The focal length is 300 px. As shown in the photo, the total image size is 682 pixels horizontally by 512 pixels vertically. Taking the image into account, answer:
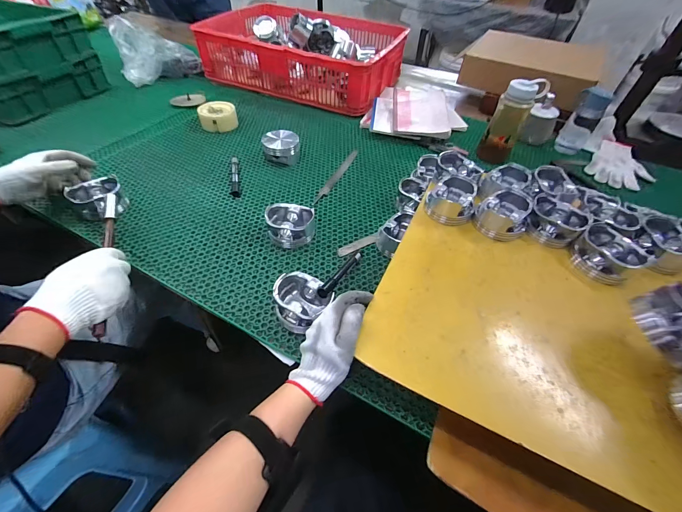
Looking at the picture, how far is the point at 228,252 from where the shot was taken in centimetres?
53.7

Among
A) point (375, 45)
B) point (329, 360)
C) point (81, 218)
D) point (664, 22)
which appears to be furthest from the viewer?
point (664, 22)

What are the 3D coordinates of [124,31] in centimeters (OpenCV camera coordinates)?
(-68.1, -70.5, 94.4)

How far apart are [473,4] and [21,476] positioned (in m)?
2.510

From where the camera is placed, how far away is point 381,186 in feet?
2.241

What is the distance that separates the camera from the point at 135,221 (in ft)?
1.887

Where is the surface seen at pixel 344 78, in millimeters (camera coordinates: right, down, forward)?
(10, -492, 832)

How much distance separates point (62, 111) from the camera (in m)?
0.843

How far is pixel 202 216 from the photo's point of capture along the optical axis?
597 millimetres

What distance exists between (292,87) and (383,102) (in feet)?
0.918

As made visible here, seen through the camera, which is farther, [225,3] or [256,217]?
[225,3]

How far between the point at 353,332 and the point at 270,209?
0.298 meters

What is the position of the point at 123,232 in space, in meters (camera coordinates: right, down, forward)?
(-0.400, -0.043, 0.554)

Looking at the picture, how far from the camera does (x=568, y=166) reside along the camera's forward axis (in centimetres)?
75.2

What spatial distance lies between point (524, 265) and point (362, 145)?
505 millimetres

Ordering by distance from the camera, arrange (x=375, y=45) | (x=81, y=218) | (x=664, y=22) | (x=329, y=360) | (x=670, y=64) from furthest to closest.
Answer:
(x=664, y=22) → (x=375, y=45) → (x=670, y=64) → (x=81, y=218) → (x=329, y=360)

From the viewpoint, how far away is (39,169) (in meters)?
0.527

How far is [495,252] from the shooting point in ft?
1.596

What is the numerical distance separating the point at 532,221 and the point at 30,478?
896mm

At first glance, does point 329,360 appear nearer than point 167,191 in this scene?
Yes

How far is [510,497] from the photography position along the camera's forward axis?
0.313 m

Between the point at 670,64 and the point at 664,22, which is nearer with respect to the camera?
the point at 670,64

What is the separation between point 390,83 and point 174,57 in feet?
2.346
